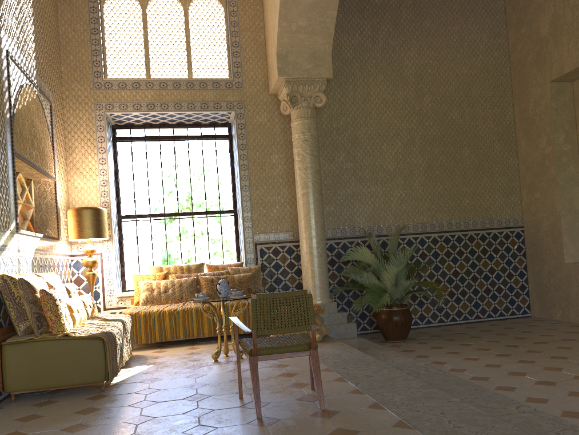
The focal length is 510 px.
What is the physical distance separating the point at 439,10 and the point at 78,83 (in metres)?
8.83

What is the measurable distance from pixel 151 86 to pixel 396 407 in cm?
903

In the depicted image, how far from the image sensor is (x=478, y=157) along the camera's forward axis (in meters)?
12.8

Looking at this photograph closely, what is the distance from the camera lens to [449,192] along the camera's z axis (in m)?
12.6

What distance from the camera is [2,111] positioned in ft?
23.3

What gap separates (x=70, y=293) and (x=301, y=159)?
17.7ft

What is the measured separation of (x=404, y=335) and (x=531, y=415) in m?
5.54

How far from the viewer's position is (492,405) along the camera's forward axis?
17.4 feet

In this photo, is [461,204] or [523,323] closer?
[523,323]

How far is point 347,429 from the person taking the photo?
435 cm

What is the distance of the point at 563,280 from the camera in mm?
11580

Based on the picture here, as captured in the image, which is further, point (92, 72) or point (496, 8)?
point (496, 8)

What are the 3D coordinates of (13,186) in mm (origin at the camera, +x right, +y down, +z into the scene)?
(-3970, -445, 7307)

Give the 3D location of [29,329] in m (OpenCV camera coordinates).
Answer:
(-3.34, 1.43, 6.42)

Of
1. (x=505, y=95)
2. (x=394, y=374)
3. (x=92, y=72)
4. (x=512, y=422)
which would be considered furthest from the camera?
(x=505, y=95)

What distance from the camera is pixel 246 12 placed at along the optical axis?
11966 millimetres

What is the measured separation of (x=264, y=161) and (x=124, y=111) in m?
3.24

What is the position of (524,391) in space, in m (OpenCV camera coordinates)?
(3.01, 2.22, 6.37)

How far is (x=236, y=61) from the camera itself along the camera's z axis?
11807 millimetres

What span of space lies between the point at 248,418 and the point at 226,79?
339 inches

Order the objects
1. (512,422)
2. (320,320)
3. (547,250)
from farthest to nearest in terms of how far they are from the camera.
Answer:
(547,250) → (320,320) → (512,422)

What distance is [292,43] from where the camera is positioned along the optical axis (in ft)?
35.4
